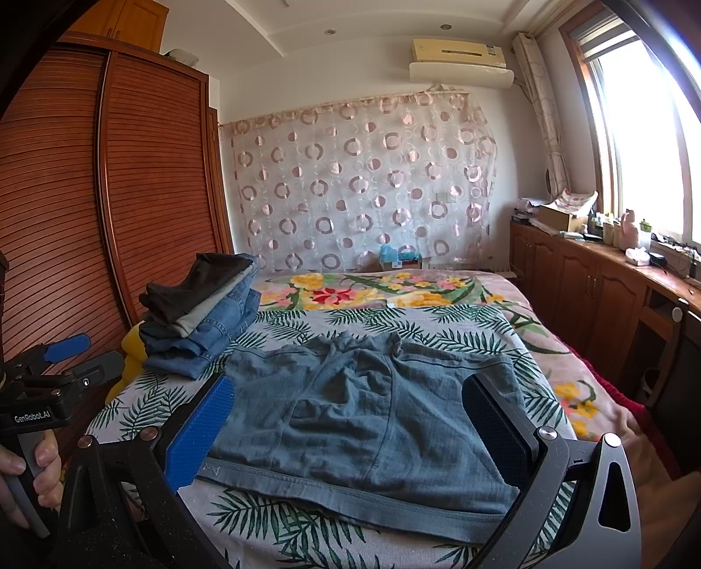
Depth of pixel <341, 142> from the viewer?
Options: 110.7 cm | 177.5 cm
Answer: 177.5 cm
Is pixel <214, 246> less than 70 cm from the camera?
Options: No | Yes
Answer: No
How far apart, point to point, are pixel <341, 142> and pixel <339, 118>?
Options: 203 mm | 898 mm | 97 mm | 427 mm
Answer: 203 mm
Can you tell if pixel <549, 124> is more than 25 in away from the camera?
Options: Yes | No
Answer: Yes
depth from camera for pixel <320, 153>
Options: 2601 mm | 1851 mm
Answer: 1851 mm
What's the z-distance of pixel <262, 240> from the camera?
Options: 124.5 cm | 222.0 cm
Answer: 222.0 cm
